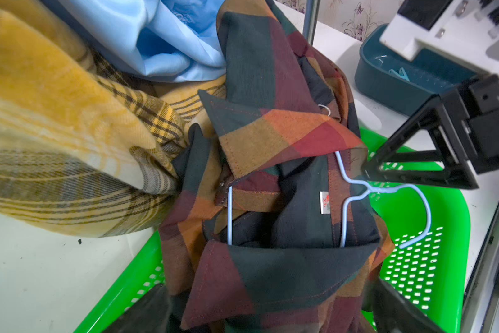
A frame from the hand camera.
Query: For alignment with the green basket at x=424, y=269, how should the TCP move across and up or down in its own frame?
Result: The gripper should go 6.1 in right and 3.4 in down.
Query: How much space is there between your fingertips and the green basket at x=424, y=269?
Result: I estimate 7.7 in.
